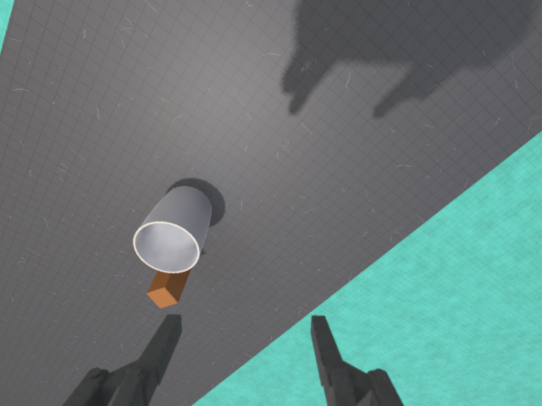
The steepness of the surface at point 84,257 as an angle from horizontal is 0°.
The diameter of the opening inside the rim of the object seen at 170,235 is 3 in.
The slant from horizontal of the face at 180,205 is 88°.
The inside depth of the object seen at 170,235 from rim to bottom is 3 in.
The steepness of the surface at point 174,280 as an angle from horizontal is 90°.
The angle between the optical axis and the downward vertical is 31°.
